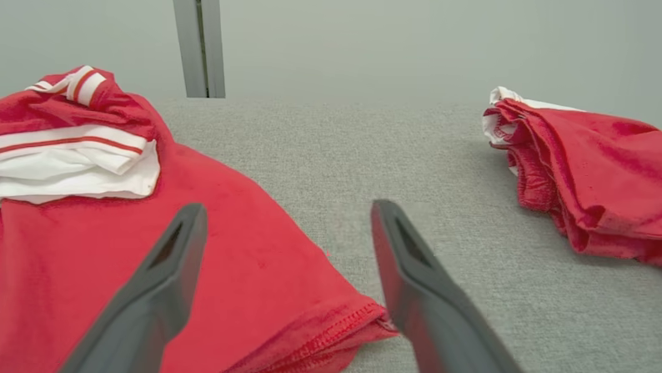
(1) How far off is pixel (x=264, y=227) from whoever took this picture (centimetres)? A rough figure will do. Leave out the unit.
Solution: 25
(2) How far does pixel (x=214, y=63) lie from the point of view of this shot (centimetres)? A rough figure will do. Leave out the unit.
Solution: 74
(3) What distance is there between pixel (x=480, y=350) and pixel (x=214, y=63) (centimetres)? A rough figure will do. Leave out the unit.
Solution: 75
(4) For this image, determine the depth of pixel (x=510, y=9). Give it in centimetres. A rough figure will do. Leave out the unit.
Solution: 73
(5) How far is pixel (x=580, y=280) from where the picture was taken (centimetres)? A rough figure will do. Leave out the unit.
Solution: 27
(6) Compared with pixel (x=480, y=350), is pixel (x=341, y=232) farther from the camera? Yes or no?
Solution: Yes
